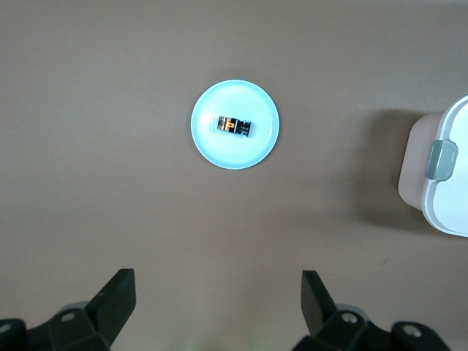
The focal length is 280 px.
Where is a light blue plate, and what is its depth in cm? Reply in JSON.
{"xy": [241, 100], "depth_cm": 60.0}
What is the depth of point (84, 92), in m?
0.616
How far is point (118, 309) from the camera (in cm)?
12.9
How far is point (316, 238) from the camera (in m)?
0.640
